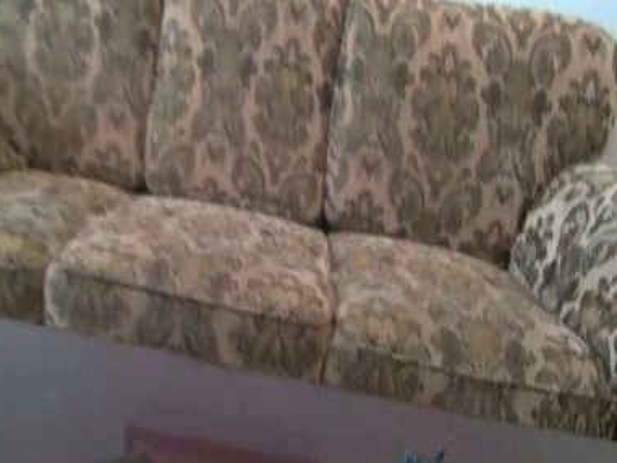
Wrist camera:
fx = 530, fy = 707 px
Pixel [426, 180] lies at roughly 154cm from the camera.
Measured from the camera, pixel [609, 42] is 156cm away.
A string stretched from pixel [459, 450] to pixel [609, 42] would measure 130cm.
A straight line from pixel [28, 318] to pixel [12, 237] would be 14cm long.
As for pixel [28, 318] and pixel [472, 25], the farther away is pixel [472, 25].
The distance between the lens and pixel [12, 237] is 102cm.
Weighing pixel [459, 450] against pixel [381, 303] for camera distance, the nearer is pixel [459, 450].
